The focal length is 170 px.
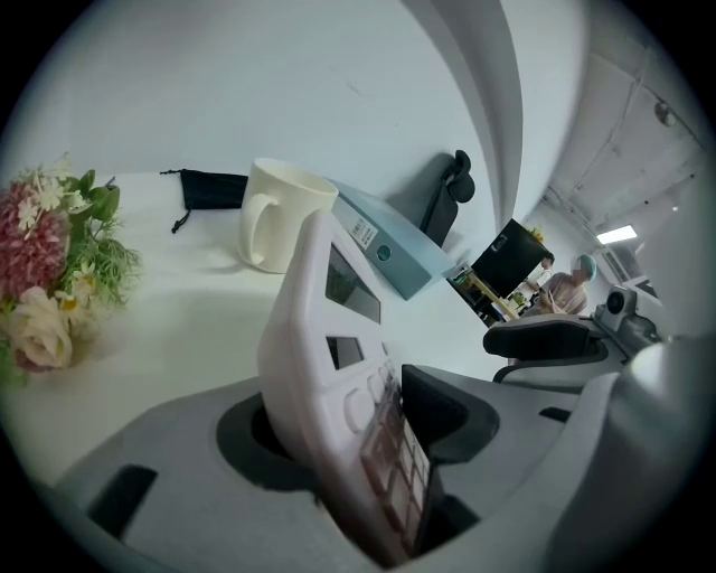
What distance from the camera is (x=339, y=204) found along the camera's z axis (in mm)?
317

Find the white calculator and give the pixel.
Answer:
(337, 359)

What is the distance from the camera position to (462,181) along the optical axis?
620 millimetres

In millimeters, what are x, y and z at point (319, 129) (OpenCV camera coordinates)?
(-94, -370, 316)

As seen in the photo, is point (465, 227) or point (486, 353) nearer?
point (486, 353)

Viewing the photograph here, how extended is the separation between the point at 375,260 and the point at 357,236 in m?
0.057

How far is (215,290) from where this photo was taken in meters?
0.117

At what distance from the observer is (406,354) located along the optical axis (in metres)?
0.183

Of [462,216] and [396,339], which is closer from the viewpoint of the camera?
[396,339]

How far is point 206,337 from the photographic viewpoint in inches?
3.58

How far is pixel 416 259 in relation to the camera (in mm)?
247

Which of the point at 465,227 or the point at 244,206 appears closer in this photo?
the point at 244,206

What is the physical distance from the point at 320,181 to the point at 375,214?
17.0 cm

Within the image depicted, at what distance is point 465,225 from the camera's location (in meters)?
1.441

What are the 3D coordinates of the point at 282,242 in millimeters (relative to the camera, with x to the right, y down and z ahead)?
(-66, -35, 137)

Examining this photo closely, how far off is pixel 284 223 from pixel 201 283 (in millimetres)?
89

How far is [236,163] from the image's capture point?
0.270 meters

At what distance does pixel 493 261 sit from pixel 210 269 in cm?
149.8
